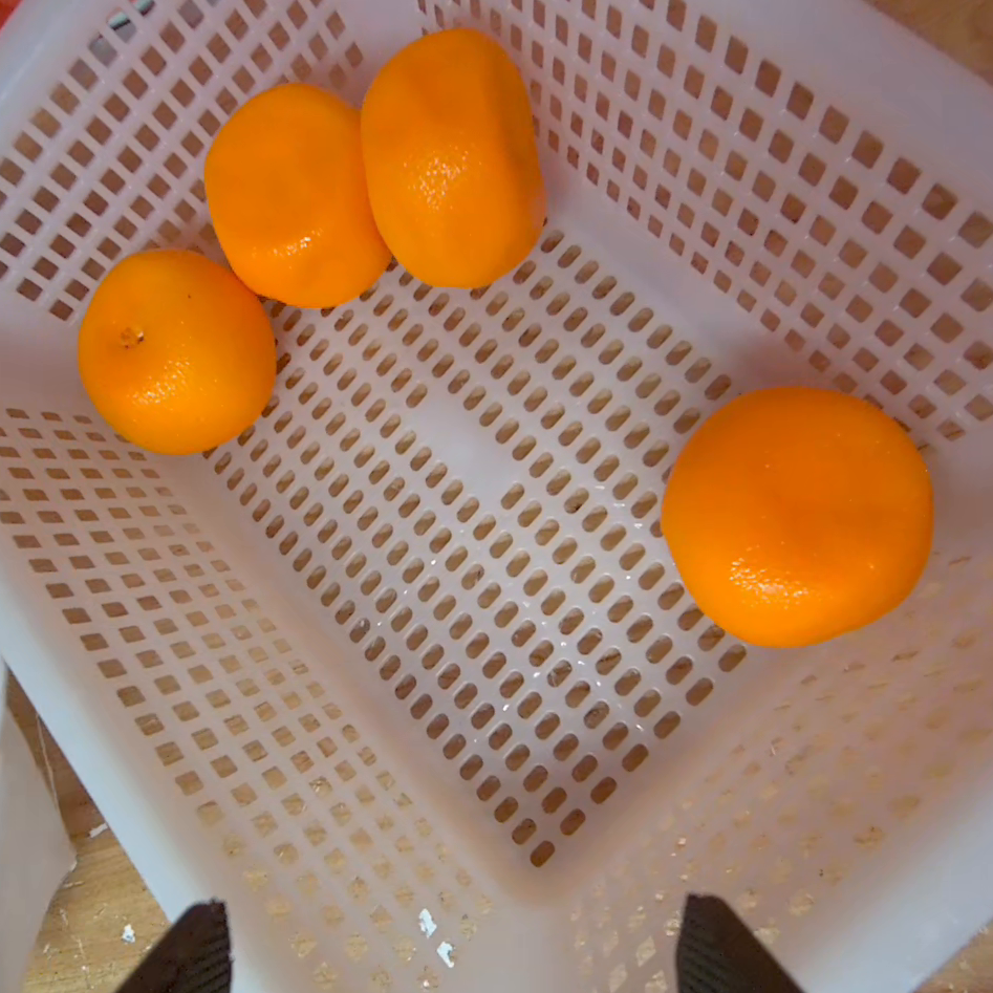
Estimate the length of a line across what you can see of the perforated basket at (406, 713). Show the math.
Physical size ≈ 27.4 cm
Opposite edges: (108, 820), (932, 52)
Size in the image = √((932 - 108)² + (820 - 52)²) = 1126 px
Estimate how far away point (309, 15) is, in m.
0.284
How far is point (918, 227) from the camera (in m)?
0.182
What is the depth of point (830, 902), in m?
0.151
